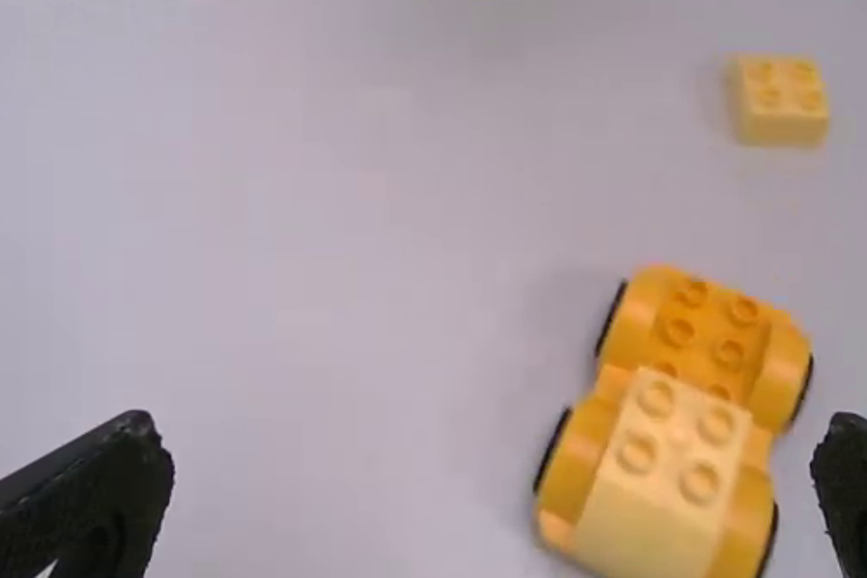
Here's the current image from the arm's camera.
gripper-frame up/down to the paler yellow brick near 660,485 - down: 61 mm
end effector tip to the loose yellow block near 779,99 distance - 229 mm
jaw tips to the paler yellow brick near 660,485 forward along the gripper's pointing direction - 47 mm
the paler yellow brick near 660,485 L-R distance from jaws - right: 42 mm
